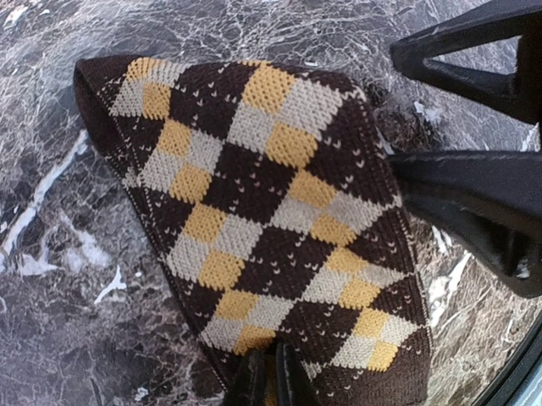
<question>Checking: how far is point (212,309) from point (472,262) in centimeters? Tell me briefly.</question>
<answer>~13.0 centimeters</answer>
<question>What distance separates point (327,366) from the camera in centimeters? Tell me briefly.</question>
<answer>Around 8.6 centimeters.</answer>
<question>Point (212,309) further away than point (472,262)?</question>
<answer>no</answer>
